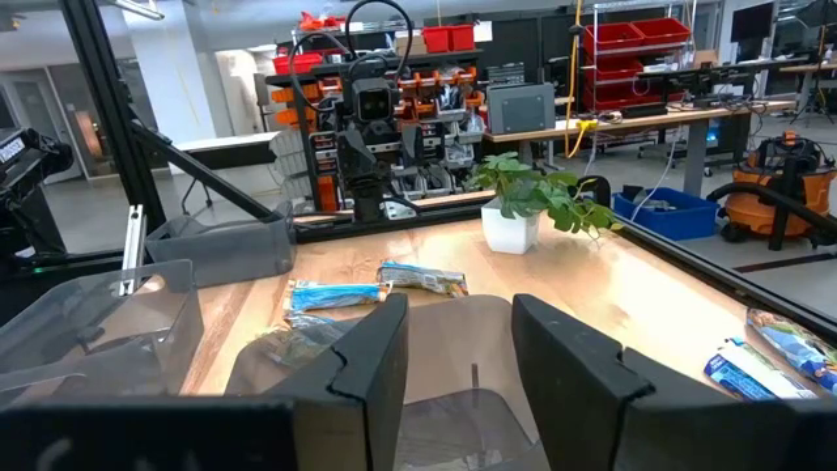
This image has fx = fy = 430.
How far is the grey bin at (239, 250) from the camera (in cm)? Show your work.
Actual size ≈ 8.3 cm
Edge pixels: (218, 225), (225, 283)
Size in pixels = √((225 - 218)² + (283 - 225)²) = 58 px
Distance from the camera = focal length · actual size / size in pixels = 430 · 8.3 / 58 = 61.5 cm
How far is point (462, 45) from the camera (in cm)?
217.9
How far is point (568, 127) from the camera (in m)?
2.261
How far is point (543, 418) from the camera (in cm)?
8.6
